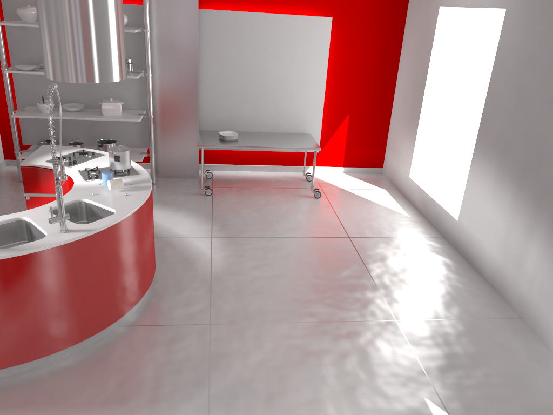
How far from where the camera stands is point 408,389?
3.19m

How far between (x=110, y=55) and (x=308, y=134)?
335 centimetres

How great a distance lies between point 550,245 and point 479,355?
102cm

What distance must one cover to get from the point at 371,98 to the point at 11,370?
18.4 ft

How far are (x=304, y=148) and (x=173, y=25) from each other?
87.4 inches

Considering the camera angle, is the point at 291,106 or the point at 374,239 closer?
the point at 374,239

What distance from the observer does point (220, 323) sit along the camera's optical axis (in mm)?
3730

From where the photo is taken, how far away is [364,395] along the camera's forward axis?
3121 millimetres

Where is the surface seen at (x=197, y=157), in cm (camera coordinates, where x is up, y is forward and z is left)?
(69, 661, 109)

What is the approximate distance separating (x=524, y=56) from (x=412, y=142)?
7.63ft

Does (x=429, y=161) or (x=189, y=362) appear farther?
(x=429, y=161)

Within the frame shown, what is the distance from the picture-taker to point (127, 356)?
3.32 metres

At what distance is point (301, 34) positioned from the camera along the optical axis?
20.3 feet

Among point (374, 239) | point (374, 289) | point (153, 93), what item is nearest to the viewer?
point (374, 289)

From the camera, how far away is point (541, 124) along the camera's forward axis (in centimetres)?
383

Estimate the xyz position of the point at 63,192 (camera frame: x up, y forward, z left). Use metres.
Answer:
(0.13, 4.23, 1.88)

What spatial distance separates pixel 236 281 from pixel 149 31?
10.7 ft

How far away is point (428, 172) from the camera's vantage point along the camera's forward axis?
641 cm

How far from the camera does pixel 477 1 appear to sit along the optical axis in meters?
4.78

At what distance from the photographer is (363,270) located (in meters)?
4.62

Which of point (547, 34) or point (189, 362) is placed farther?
point (547, 34)

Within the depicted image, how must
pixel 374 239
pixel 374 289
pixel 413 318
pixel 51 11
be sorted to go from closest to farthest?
1. pixel 51 11
2. pixel 413 318
3. pixel 374 289
4. pixel 374 239

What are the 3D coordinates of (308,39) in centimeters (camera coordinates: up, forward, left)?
(219, 623, -42)
